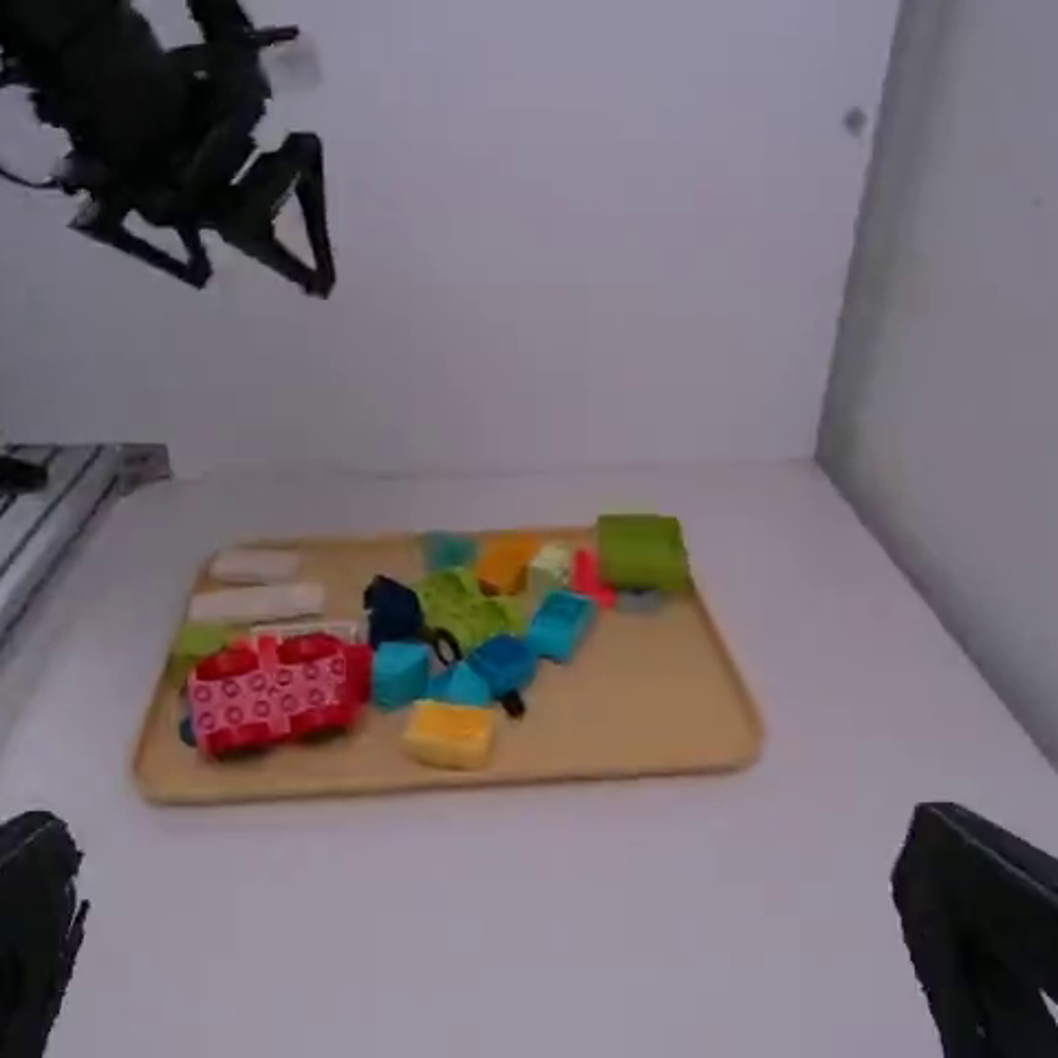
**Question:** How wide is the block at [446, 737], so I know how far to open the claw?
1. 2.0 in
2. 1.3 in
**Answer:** 1

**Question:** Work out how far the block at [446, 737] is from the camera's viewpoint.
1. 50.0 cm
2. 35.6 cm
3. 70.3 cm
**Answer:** 1

